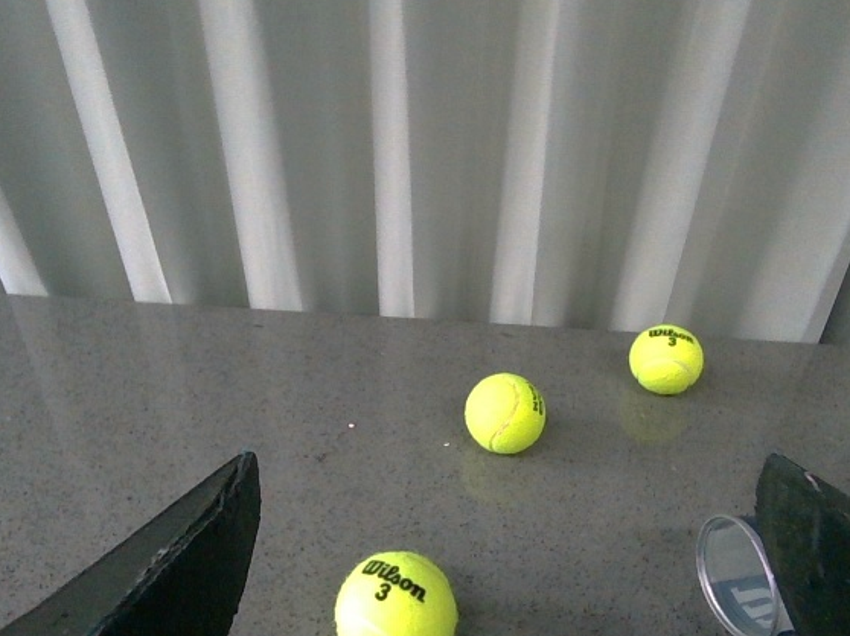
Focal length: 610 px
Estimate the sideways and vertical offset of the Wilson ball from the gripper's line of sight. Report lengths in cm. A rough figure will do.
left 4 cm, then down 21 cm

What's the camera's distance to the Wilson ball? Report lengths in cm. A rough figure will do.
32 cm

